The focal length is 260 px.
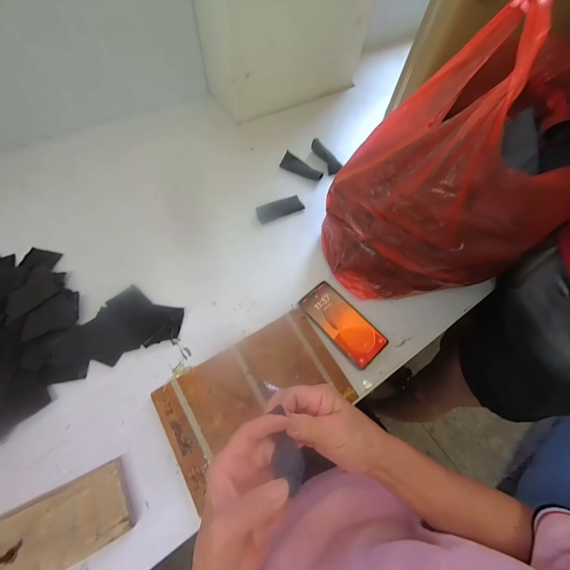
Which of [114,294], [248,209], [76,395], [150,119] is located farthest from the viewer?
[150,119]

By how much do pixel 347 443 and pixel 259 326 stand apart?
0.260m

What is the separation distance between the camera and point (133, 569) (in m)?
0.327

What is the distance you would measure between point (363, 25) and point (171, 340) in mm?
889

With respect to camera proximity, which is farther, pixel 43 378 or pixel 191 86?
pixel 191 86

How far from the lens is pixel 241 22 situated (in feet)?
2.214

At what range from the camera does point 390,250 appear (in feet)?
1.336

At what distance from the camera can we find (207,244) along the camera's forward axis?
1.818 ft

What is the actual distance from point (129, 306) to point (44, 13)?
72.4 cm

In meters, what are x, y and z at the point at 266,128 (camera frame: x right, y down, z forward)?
(-0.059, -0.496, 0.830)

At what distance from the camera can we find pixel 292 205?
0.586m

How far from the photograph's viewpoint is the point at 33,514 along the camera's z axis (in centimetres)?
33.3

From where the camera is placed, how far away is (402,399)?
79.0 cm

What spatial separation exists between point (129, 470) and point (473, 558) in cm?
40.7

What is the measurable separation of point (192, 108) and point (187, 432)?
0.845 m

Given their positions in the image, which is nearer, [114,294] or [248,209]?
[114,294]

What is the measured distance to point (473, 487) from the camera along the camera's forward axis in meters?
0.262

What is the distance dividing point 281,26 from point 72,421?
98.6cm

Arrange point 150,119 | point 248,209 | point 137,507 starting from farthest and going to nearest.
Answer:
point 150,119 > point 248,209 > point 137,507

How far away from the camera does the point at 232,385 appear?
41.5cm

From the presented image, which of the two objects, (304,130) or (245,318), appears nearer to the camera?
(245,318)

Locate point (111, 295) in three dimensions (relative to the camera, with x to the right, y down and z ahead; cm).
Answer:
(-31.4, 2.0, 47.3)

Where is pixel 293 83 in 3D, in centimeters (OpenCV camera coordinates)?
(2.6, -60.3, 78.5)
